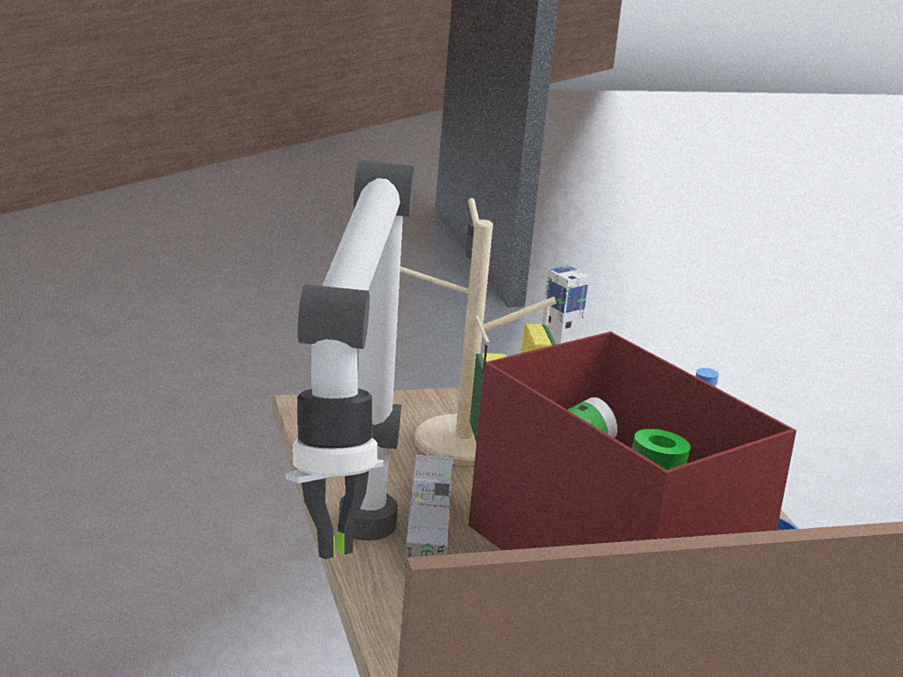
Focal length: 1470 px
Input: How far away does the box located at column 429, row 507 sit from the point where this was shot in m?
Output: 1.7
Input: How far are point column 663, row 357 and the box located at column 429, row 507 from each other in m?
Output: 2.2
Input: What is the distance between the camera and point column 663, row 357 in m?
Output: 3.9
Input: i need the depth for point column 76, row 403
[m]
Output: 3.4
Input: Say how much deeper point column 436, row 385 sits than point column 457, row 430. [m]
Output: 1.7
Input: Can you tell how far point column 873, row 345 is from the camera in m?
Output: 4.1
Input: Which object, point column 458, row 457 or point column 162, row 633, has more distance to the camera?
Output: point column 162, row 633
